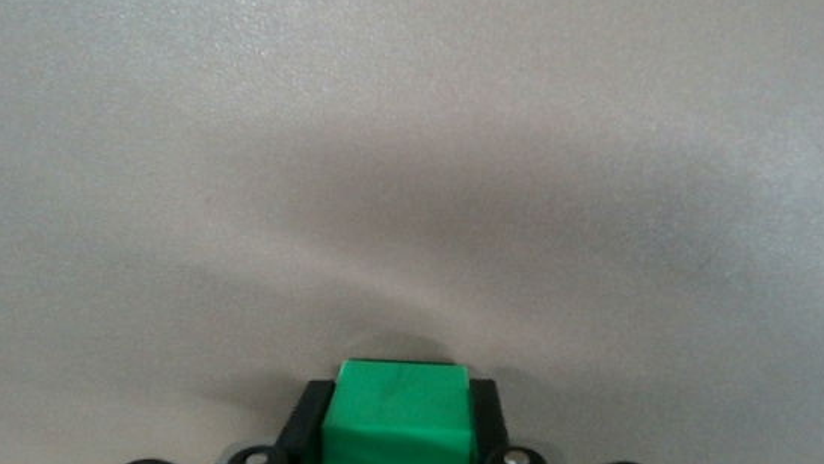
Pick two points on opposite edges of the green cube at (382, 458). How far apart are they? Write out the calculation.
True size ≈ 3.4 cm
Edges: (321, 456), (475, 463)
Apparent size = √((475 − 321)² + (463 − 456)²) = 154 px
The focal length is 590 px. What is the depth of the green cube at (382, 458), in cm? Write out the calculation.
Distance = focal length × true size ÷ apparent size = 590 × 3.4 ÷ 154 = 13.0 cm
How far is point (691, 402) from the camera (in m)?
0.16
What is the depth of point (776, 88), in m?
0.14
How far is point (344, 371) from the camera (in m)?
0.15
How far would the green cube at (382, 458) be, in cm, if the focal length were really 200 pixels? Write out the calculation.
Distance = focal length × true size ÷ apparent size = 200 × 3.4 ÷ 154 = 4.4 cm
